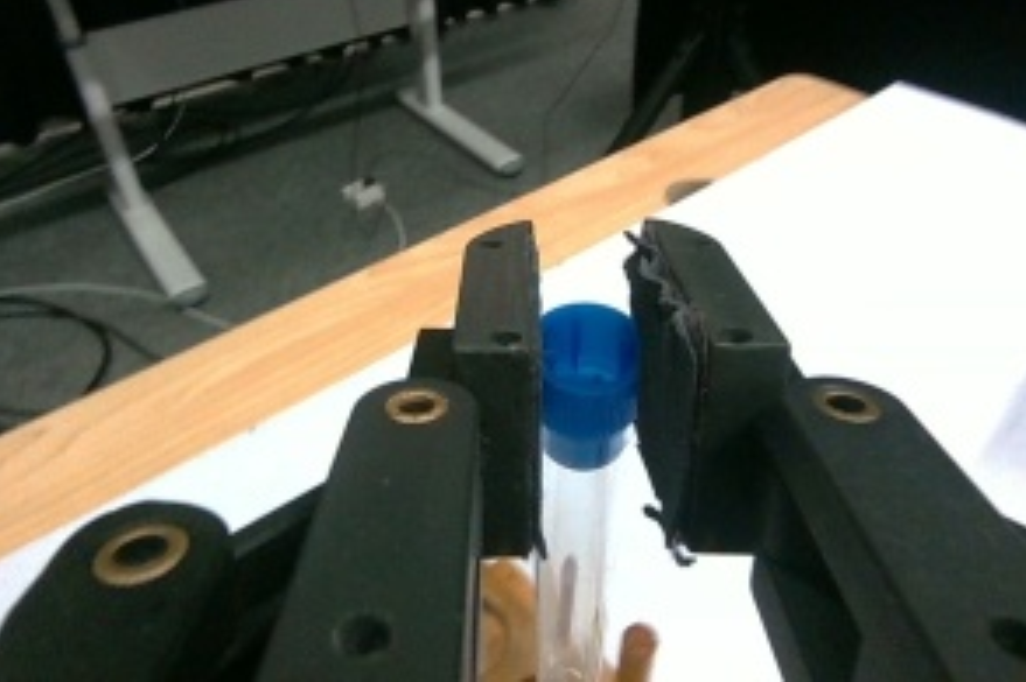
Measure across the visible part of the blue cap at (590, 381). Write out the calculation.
Actual size ≈ 2.0 cm
Edge pixels: (590, 306), (590, 466)
Size in the image = 466 - 306 = 160 px
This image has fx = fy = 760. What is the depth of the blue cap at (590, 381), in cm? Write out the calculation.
Distance from the camera = focal length * actual size / size in the image = 760 * 2.0 / 160 = 9.5 cm
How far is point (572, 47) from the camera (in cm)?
234.0
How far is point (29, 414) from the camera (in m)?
1.22
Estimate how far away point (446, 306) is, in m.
0.47
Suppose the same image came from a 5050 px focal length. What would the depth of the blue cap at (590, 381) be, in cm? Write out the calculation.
Distance from the camera = focal length * actual size / size in the image = 5050 * 2.0 / 160 = 63.1 cm
